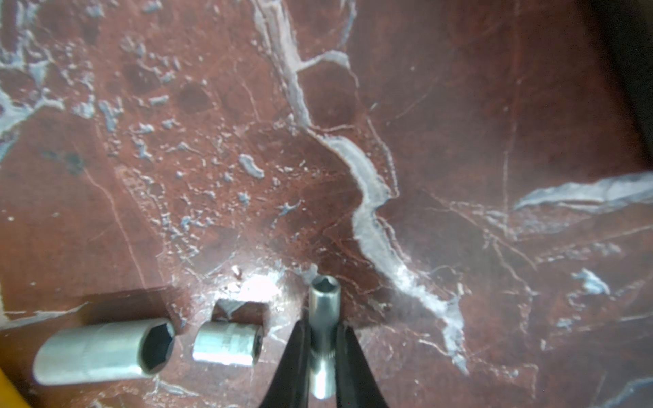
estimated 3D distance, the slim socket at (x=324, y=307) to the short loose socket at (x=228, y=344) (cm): 4.2
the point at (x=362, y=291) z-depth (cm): 9.5
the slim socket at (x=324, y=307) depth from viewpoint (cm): 8.5
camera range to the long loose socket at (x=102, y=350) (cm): 8.9
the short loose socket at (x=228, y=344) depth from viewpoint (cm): 9.1
